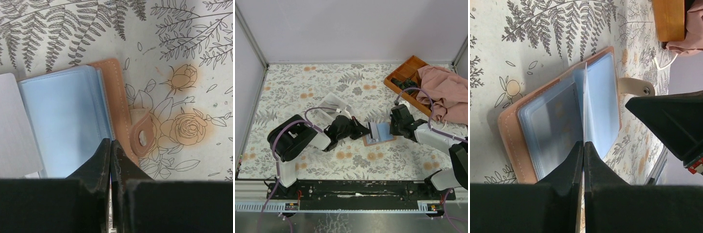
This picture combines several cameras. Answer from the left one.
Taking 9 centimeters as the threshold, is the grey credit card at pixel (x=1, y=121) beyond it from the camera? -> Yes.
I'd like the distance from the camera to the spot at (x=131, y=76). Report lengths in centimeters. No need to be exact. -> 16 centimeters or so.
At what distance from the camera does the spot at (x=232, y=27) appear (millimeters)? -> Depth: 144 millimeters.
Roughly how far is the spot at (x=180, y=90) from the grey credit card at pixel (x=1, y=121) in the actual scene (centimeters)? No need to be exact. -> Close to 14 centimeters.
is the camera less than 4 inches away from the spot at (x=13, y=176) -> No.
